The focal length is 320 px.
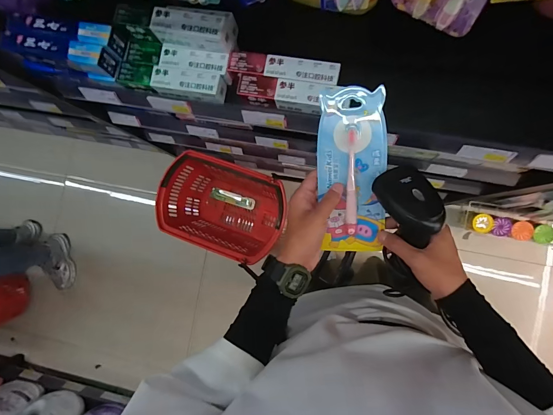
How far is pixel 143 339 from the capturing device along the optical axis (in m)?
1.678

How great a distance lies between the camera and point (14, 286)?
1444 mm

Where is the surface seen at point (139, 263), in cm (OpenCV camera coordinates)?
(-77.3, 31.7, 179.6)

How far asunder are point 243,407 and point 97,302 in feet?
5.323

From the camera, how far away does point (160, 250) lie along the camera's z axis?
1.858 metres

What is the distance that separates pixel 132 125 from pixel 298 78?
1.982 feet

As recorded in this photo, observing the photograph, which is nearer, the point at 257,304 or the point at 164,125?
the point at 257,304

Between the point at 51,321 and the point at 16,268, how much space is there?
31.4 centimetres

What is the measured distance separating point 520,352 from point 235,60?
0.656 meters

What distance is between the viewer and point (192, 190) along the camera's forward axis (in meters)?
1.358

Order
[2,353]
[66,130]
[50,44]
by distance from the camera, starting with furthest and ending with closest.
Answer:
[2,353] > [66,130] > [50,44]

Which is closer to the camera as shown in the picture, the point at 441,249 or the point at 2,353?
the point at 441,249

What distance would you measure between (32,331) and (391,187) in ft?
5.993

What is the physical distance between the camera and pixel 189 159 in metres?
1.254

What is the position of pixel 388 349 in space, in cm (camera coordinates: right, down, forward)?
(13.0, 16.5, 36.9)

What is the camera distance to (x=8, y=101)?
41.37 inches

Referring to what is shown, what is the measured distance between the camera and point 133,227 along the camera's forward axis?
6.053 feet

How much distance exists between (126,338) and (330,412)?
1687mm

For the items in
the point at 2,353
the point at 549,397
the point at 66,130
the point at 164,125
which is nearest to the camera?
the point at 549,397

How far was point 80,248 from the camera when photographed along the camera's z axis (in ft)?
5.496

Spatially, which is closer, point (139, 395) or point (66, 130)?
point (139, 395)

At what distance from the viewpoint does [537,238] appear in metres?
1.072

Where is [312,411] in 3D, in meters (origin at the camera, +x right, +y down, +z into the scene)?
(0.030, 0.167, 0.260)
